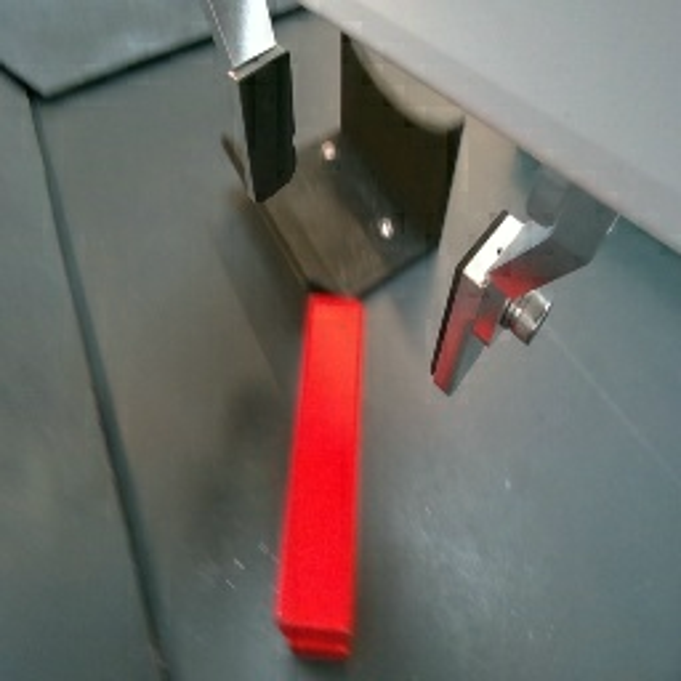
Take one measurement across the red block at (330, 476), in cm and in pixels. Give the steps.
Physical span ≈ 2.5 cm
Edges: (292, 475), (358, 478)
Apparent span = sqrt((358 - 292)^2 + (478 - 475)^2) = 66 px
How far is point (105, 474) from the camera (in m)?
0.205
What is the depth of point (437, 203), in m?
0.263
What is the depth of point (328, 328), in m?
0.181
